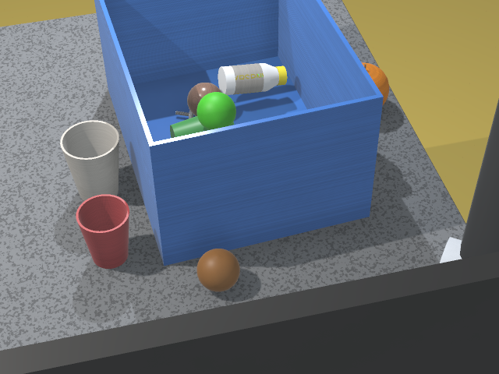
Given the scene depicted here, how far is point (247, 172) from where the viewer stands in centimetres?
117.2

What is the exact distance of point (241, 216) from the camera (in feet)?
4.02

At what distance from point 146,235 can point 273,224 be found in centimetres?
17.9

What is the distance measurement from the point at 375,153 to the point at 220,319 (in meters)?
0.69

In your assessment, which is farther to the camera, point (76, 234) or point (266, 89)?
point (266, 89)

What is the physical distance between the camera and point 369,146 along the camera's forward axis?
1207 mm

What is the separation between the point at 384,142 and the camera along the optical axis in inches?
55.84

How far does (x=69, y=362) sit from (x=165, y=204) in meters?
0.63

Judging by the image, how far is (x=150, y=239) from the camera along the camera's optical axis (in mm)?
1282

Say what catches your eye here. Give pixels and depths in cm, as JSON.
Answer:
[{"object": "ball", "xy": [216, 111], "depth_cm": 129.7}, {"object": "cup", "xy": [104, 218], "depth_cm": 124.9}]

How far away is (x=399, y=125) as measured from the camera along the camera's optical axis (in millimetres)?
1445

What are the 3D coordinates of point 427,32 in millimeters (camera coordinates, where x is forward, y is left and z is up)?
(3039, -589, 512)

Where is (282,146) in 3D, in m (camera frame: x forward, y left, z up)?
(1.160, -0.042, 0.051)

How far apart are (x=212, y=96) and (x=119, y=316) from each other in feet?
1.11

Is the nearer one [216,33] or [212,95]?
[212,95]

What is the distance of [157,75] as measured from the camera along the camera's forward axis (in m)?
1.52

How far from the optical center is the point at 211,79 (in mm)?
1529

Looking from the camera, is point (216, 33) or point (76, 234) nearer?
point (76, 234)
